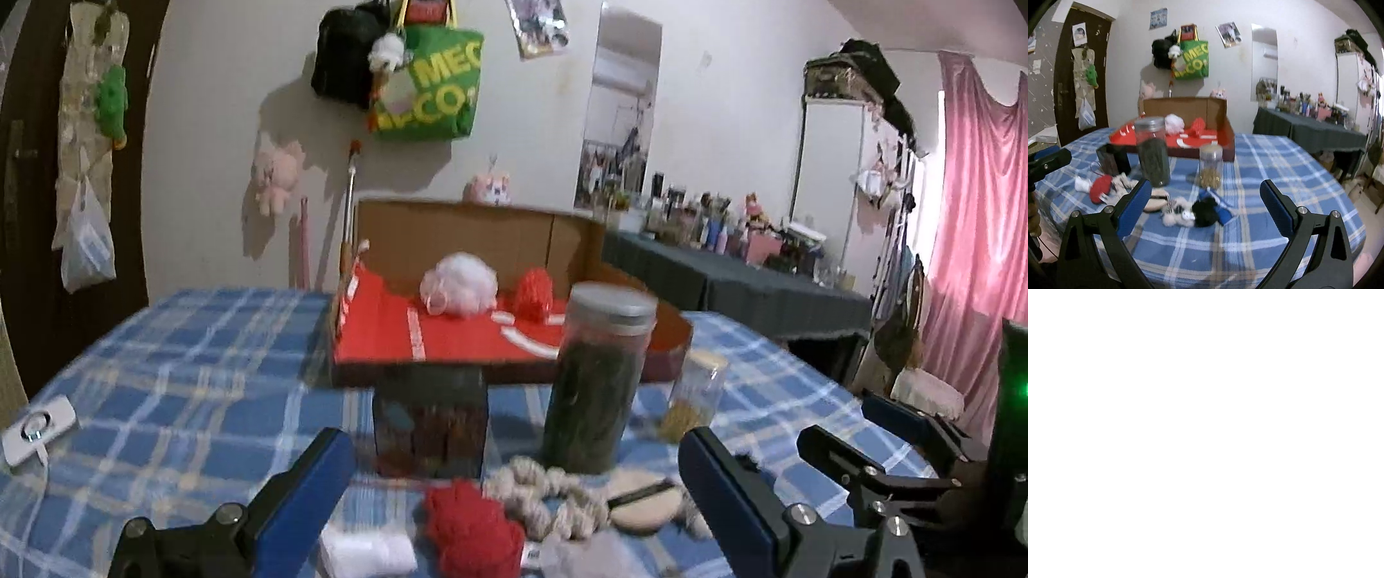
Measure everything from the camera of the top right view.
[INFO] lens-to-black pompom @ (x=1206, y=211) distance: 169 mm
[INFO] the blue strip @ (x=1222, y=206) observed depth: 190 mm
[INFO] point (x=1170, y=223) depth value: 165 mm
[INFO] distance from the blue strip @ (x=1222, y=206) to the black pompom @ (x=1206, y=211): 32 mm
[INFO] distant one of point (x=1144, y=79), point (x=1245, y=232): Point (x=1144, y=79)
